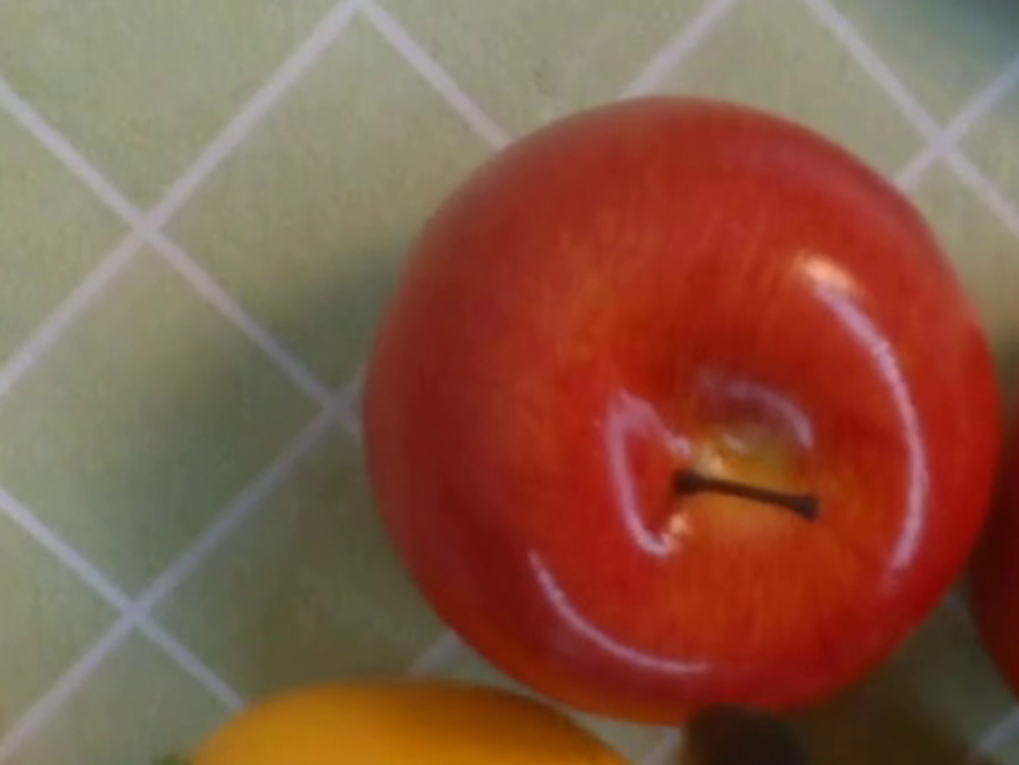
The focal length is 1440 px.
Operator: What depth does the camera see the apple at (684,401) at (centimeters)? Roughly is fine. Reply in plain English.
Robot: Approximately 16 centimetres.
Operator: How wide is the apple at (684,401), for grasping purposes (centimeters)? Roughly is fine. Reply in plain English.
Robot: I'd estimate 8 centimetres.
